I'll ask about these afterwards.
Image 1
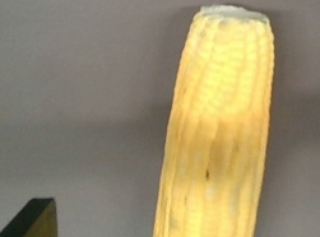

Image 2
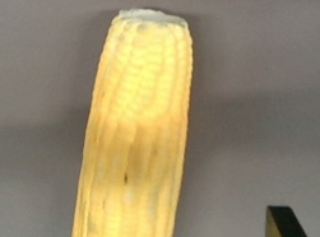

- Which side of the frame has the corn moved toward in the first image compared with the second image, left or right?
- Right
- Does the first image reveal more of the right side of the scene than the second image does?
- No
